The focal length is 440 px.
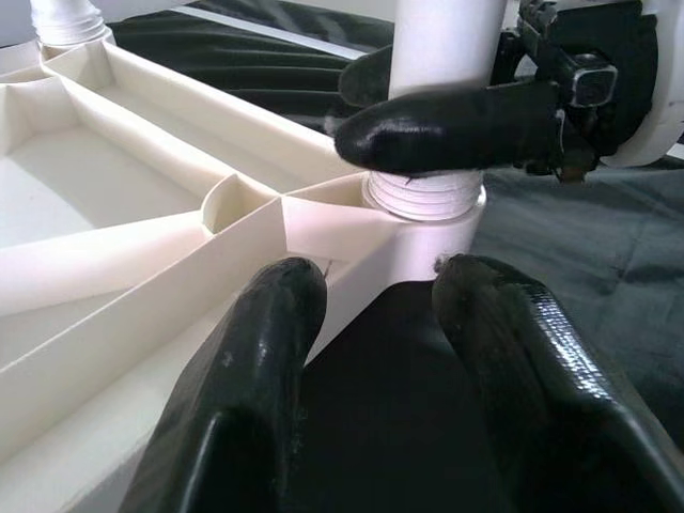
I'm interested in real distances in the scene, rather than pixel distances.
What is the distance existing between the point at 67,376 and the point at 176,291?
0.044m

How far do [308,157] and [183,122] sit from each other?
0.103 metres

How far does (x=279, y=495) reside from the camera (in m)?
0.064

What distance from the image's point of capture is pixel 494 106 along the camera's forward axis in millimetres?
129

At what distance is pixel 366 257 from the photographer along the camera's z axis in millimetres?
167

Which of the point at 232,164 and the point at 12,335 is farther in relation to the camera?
the point at 232,164

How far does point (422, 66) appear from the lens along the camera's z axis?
0.136m

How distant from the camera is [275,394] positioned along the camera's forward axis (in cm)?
6.2

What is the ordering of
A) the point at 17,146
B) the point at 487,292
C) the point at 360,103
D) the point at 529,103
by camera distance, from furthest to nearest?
the point at 17,146 > the point at 360,103 > the point at 529,103 > the point at 487,292

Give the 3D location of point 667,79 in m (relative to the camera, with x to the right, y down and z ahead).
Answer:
(0.089, -0.050, 0.121)

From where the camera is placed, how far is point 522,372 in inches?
2.52

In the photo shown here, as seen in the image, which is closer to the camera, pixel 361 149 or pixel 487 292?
pixel 487 292

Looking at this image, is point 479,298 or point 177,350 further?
point 177,350

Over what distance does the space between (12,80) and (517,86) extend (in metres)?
0.291

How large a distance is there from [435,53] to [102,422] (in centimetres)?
15.9

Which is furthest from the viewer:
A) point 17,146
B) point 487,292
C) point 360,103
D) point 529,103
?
point 17,146

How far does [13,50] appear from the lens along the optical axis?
0.906ft

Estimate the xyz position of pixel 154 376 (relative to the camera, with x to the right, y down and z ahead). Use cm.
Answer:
(-6.9, 4.3, 15.3)

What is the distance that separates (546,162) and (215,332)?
0.393 ft

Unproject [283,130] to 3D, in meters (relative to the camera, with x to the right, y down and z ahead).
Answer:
(-0.034, -0.065, 0.224)

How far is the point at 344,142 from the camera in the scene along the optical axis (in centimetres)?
13.9

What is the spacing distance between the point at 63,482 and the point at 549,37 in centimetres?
19.3

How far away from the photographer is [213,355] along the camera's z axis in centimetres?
6.4
